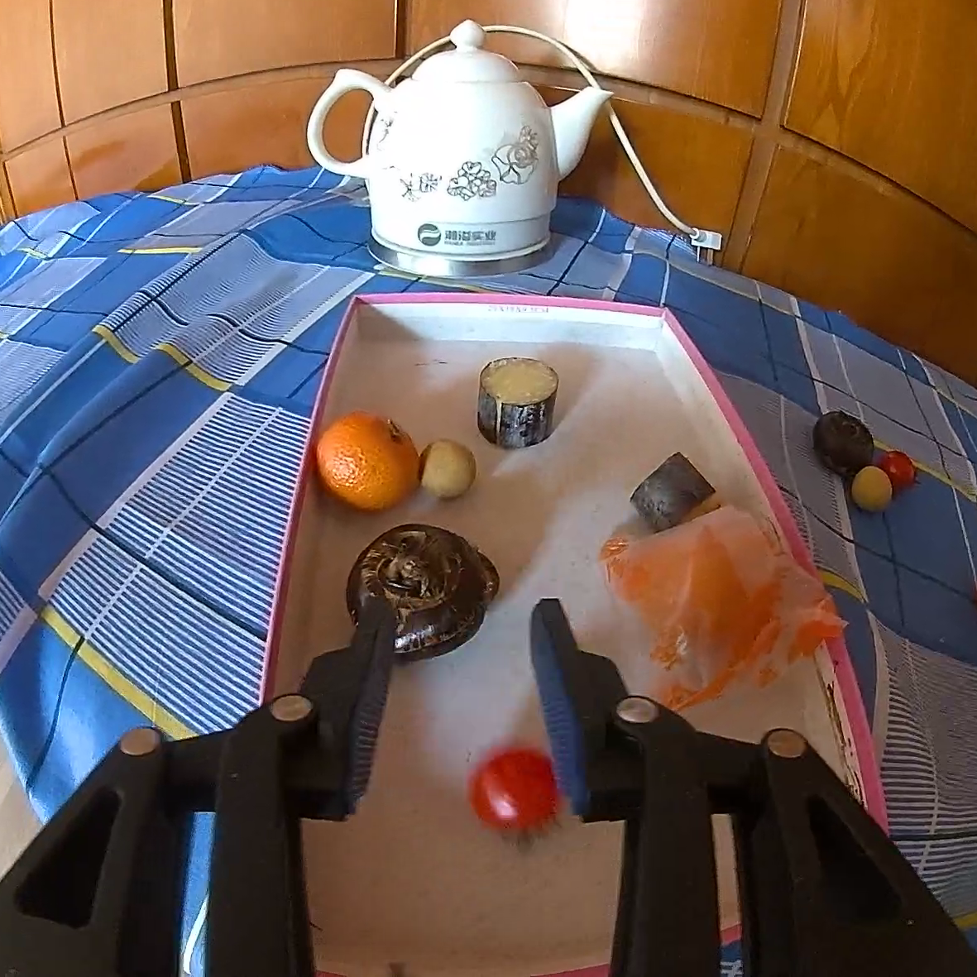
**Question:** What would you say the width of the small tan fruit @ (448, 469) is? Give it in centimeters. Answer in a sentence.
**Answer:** For the small tan fruit @ (448, 469), the width is 2.2 cm.

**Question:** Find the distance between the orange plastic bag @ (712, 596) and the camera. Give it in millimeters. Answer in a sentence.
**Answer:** Seen from the camera, the orange plastic bag @ (712, 596) lies at a depth of 132 mm.

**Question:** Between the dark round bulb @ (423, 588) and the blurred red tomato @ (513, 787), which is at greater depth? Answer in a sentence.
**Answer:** Of the two, the dark round bulb @ (423, 588) and the blurred red tomato @ (513, 787), the farther is the dark round bulb.

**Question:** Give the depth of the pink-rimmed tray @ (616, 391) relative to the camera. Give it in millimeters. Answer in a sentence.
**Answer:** Looking through the camera, the pink-rimmed tray @ (616, 391) is about 265 mm away.

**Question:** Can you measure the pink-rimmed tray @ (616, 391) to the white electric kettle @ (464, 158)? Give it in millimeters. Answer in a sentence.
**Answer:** As the crow flies, the pink-rimmed tray @ (616, 391) to the white electric kettle @ (464, 158) is 189 mm.

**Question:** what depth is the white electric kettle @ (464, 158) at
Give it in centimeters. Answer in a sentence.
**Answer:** The range from the camera to the white electric kettle @ (464, 158) is 29.4 cm.

